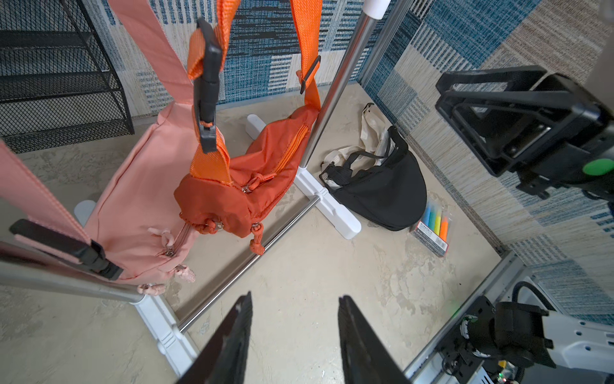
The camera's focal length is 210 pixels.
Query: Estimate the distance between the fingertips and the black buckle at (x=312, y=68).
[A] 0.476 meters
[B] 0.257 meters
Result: B
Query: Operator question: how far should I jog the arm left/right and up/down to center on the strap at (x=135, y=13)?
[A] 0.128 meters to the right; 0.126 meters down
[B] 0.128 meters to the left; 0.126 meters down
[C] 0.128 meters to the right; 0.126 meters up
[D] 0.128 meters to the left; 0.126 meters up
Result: D
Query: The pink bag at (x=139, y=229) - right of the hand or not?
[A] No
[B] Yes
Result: A
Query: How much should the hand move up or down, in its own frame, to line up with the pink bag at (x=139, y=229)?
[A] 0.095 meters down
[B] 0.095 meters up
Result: A
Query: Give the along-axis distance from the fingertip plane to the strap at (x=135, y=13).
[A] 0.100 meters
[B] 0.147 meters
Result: B
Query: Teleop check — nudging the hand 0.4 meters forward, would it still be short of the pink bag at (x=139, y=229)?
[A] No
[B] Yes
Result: A
